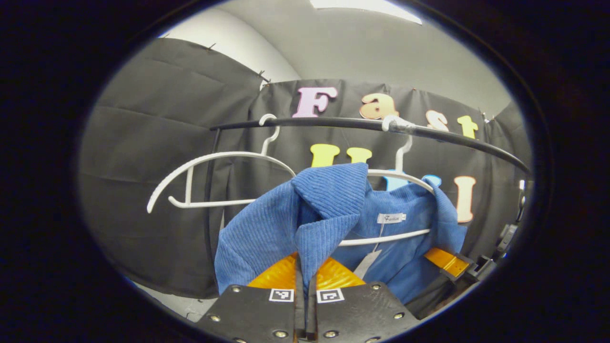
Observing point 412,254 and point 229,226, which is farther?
point 412,254

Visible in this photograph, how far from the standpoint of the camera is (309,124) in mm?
258

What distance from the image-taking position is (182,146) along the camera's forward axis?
64.9cm

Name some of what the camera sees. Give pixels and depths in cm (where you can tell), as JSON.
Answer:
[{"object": "blue corduroy jacket", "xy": [333, 209], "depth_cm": 11.5}, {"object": "white hanger", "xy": [402, 176]}, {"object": "black rail", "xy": [361, 124], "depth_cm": 21.8}]

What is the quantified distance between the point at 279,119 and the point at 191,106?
2.729ft

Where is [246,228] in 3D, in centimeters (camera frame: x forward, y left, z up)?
(12.7, 5.4, -5.8)

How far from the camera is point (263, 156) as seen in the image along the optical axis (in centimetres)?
30.1

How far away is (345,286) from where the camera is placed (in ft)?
0.229

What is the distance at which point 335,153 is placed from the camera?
809 millimetres

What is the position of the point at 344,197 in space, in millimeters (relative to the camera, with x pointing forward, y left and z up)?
(119, -33, -22)

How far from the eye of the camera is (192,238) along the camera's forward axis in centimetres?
62.1

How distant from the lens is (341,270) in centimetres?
9.2

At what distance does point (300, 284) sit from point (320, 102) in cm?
103.7

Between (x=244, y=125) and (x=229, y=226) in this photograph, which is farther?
(x=244, y=125)

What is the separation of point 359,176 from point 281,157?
2.633 ft

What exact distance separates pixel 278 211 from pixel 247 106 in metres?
1.195

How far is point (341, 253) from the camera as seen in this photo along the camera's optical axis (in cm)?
20.7

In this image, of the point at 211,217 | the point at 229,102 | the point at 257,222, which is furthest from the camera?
the point at 229,102
